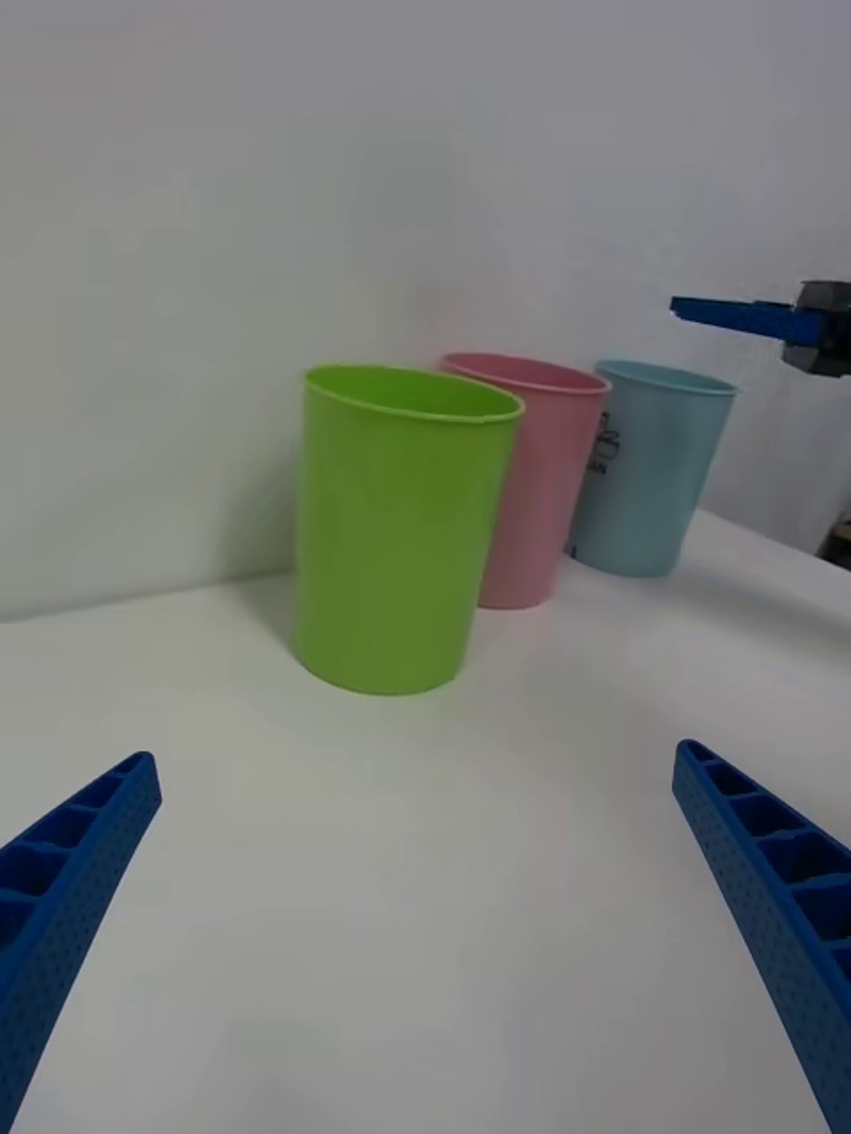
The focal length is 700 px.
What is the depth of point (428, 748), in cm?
46.1
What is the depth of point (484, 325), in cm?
67.6
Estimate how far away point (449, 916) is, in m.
0.350
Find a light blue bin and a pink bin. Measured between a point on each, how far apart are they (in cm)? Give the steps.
Light blue bin: at (648, 470), depth: about 69.3 cm
Pink bin: at (534, 481), depth: about 58.2 cm
Offset in the image plane: about 13.4 cm
Depth offset = 69.3 - 58.2 = 11.1 cm
Total distance = sqrt(offset in the image plane^2 + depth offset^2) = sqrt(13.4^2 + 11.1^2) = 17.4 cm
